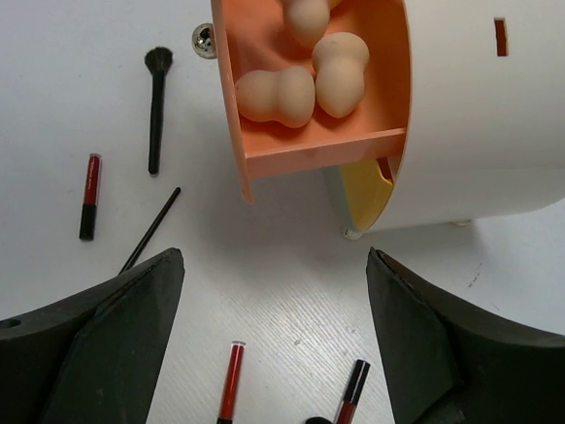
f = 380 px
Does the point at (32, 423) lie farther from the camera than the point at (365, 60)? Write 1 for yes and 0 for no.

0

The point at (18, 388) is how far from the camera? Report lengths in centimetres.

6.1

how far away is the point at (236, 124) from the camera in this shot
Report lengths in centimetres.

21.2

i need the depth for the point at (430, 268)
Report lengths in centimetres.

40.4

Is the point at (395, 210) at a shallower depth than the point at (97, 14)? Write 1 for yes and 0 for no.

1

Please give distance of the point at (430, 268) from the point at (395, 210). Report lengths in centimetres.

16.2

